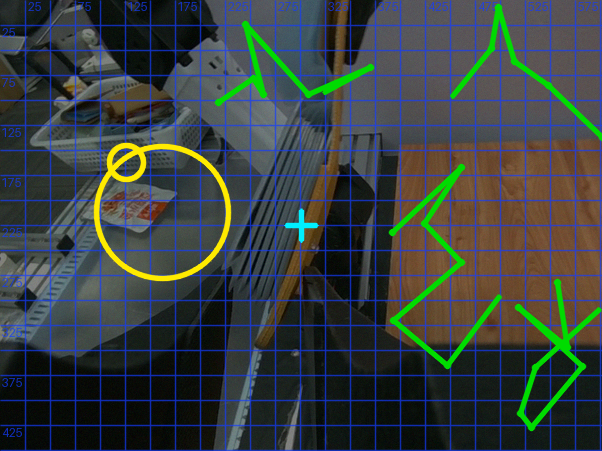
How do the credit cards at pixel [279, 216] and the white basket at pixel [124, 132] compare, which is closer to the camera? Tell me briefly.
Closer: the credit cards

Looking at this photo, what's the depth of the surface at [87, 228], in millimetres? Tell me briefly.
Somewhere near 709 millimetres.

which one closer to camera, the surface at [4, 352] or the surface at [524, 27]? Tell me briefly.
Looks like the surface at [4, 352].

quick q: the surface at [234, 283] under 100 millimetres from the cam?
Nope.

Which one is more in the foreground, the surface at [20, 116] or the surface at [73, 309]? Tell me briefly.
The surface at [73, 309] is nearer the lens.

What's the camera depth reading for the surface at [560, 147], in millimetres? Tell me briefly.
About 641 millimetres.

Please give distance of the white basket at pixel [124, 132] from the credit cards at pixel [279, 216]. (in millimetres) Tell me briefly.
About 671 millimetres apart.

